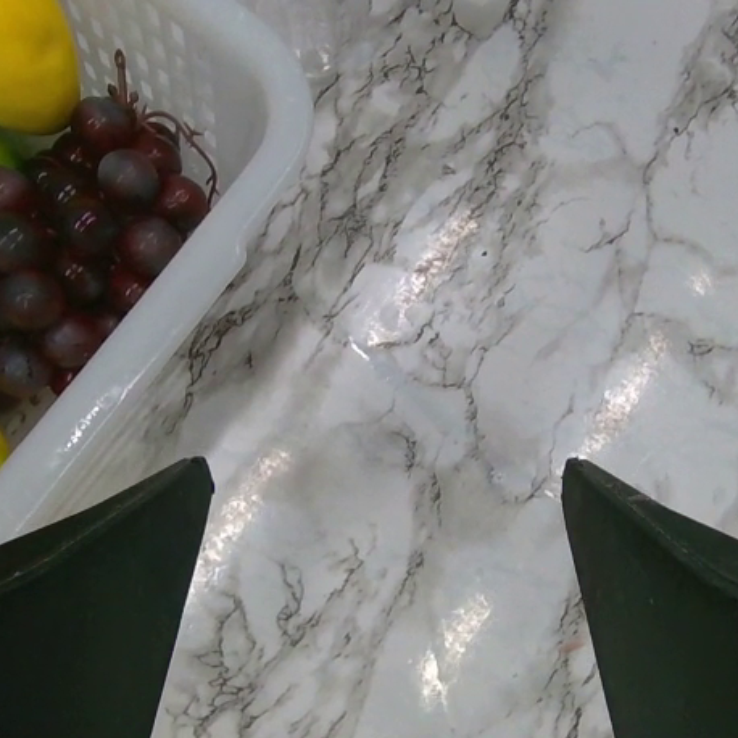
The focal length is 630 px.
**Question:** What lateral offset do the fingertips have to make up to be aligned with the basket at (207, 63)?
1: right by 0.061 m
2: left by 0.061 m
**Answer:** 2: left by 0.061 m

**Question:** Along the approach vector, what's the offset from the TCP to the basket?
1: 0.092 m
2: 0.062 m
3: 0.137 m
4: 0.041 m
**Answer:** 3: 0.137 m

